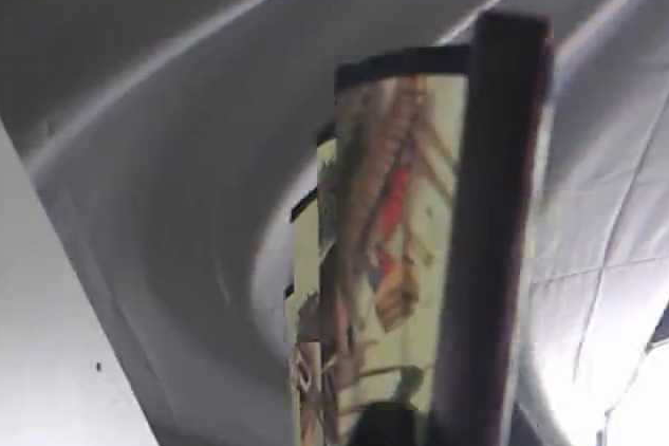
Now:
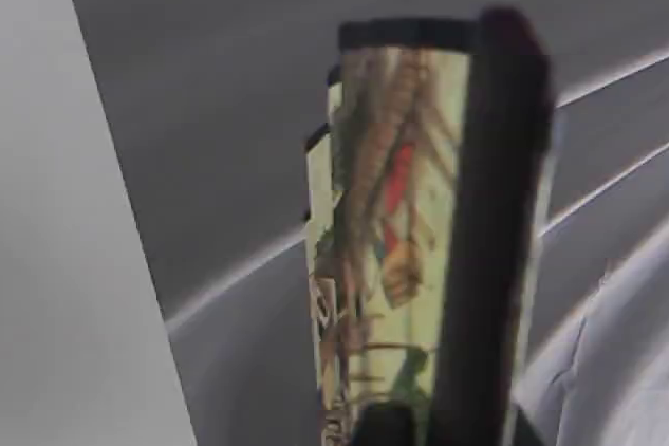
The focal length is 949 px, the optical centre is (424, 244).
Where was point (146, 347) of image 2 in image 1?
[5, 205]
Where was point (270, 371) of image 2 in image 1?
[180, 189]
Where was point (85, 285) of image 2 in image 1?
out of view
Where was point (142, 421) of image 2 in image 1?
[10, 294]
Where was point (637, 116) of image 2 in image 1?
out of view
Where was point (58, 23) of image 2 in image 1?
out of view
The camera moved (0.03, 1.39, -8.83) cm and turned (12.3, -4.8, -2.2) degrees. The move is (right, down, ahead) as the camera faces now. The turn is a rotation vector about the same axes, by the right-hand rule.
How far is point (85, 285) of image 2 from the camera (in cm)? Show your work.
Match in image 1: out of view, so can't triangulate
Depth: about 45.5 cm
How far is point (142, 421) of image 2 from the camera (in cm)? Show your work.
Match in image 1: (10, 294)
Lens distortion: small
Without the rotation = (10, 294) rotated by (-12.3, 4.8, 2.2) degrees = (84, 484)
Parallax in y = 484 - 421 = 63 px
Pixels from centre = 484 - 244 = 240 px
Depth = (focal length * move down - pixels from centre * move ahead) / parallax = (949 * 1.39 - 240 * (-8.83)) / 63 = (1319.11 - (-2119.2)) / 63 = 3438.31 / 63 = 54.6 cm
